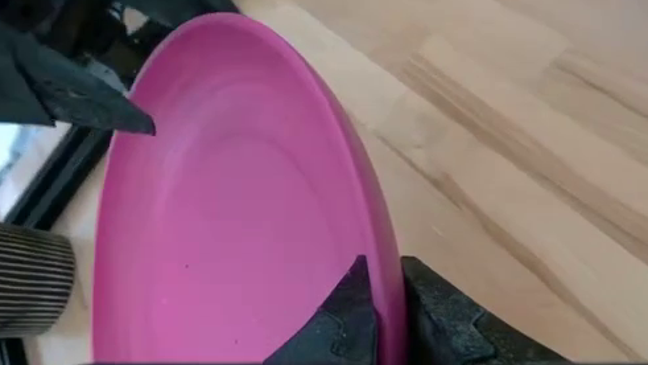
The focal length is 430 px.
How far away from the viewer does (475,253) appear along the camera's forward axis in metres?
0.291

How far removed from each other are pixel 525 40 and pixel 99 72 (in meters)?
0.510

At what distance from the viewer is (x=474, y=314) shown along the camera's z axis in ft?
0.234

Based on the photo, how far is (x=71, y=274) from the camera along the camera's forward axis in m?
0.540

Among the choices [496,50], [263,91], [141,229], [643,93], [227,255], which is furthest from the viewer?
[496,50]

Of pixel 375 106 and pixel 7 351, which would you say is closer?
pixel 375 106

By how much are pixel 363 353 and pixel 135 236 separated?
0.632 ft

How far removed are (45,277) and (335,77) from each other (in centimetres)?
41.2

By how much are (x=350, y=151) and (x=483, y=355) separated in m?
0.049

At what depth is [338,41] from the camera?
421 mm

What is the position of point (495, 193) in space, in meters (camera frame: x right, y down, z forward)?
(0.122, 0.008, 0.296)

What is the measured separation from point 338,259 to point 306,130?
4.1cm

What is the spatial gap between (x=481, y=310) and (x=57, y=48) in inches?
21.21

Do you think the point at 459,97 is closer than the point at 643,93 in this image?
No

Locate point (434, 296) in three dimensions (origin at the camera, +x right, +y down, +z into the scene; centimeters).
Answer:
(2.1, 2.2, 7.9)

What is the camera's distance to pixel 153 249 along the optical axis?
216 millimetres

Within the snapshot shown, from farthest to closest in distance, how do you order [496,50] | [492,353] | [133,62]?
[133,62]
[496,50]
[492,353]

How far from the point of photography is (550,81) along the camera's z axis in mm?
299

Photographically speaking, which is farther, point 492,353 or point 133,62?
point 133,62

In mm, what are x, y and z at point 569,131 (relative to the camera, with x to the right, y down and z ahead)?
(167, -35, 282)

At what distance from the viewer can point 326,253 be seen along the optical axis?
0.132 meters

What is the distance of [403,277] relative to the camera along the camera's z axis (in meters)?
0.092

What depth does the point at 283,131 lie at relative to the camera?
0.148m
